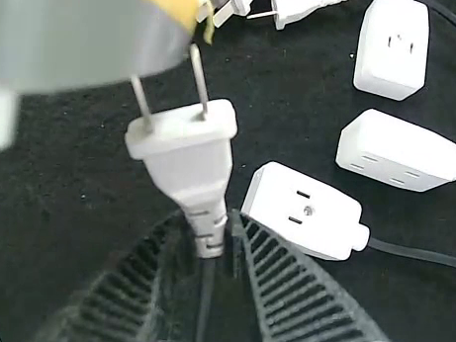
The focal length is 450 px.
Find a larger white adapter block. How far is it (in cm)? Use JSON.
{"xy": [392, 49], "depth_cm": 21.6}
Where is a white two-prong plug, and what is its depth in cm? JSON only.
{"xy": [183, 142], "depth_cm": 10.0}
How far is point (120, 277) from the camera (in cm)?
9.7
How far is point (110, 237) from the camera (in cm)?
18.9
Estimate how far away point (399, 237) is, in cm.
21.5
